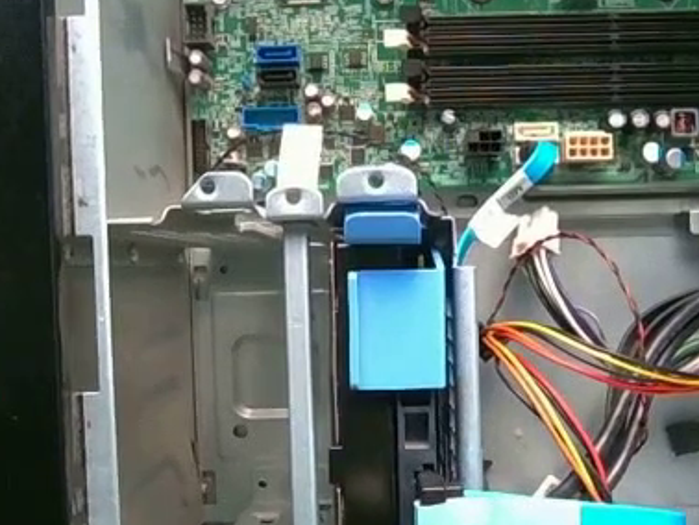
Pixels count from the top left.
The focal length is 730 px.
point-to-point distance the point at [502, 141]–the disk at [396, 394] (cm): 16.1
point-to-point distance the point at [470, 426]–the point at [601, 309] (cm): 16.0
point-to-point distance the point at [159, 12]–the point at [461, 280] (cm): 17.4
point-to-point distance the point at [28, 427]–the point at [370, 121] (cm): 18.9
